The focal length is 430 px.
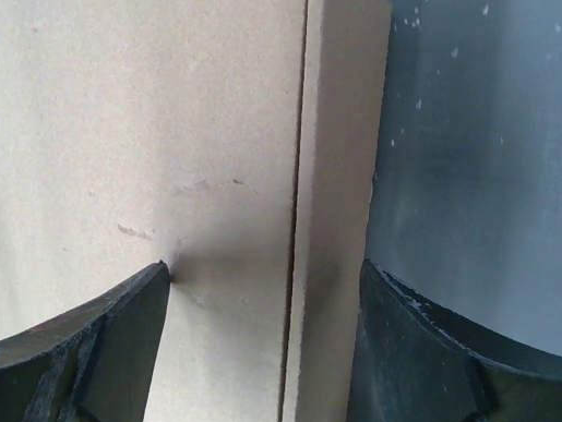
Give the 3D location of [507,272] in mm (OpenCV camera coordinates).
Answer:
(82, 22, 155)

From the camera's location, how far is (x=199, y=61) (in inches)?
4.99

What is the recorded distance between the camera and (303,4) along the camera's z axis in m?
0.107

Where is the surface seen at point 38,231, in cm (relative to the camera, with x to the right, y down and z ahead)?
(-10.9, 0.9, 19.0)

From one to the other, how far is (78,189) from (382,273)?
0.121 m

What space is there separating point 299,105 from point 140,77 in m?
0.059

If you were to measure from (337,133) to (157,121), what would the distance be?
0.059 m

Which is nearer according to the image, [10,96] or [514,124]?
[514,124]

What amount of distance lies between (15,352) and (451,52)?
6.08 inches

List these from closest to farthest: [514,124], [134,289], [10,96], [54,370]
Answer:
[54,370], [134,289], [514,124], [10,96]

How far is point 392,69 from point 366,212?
5.5 centimetres

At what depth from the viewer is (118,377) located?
0.323ft

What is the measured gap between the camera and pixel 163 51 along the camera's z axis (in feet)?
0.436

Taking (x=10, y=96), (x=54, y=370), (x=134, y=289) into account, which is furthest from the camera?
(x=10, y=96)

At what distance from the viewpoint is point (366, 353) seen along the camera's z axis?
0.189 m

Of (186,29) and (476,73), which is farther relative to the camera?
(476,73)

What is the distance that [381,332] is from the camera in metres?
0.123

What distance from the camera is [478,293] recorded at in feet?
0.528

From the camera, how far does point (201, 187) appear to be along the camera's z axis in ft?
0.446

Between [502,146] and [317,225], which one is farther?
[502,146]

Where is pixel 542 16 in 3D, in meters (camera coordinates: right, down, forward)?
(0.083, -0.062, 0.136)

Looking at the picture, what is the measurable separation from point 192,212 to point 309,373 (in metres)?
0.066

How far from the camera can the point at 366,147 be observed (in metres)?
0.155
